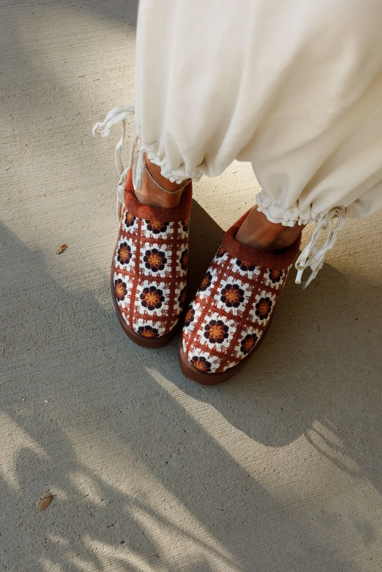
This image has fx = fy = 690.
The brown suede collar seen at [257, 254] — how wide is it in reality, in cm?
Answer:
Around 10.0 cm.
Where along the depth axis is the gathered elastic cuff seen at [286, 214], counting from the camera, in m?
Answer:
Around 0.777 m.
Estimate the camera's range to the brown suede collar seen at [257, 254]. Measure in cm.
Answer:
Around 93.4 cm.
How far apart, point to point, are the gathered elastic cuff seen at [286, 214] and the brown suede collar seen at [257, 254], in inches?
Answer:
Around 6.4 in.
